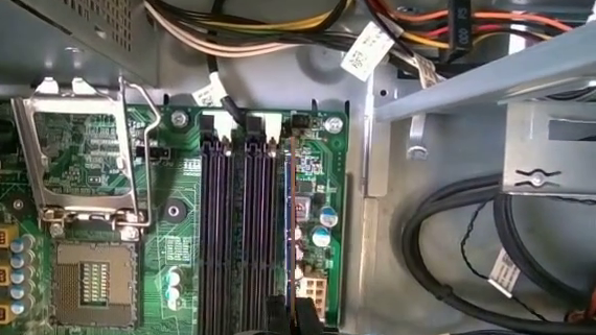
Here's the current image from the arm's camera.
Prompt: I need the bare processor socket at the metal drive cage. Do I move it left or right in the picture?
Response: right

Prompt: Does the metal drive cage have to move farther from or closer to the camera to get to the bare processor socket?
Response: farther

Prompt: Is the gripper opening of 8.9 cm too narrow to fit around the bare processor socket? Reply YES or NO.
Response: NO

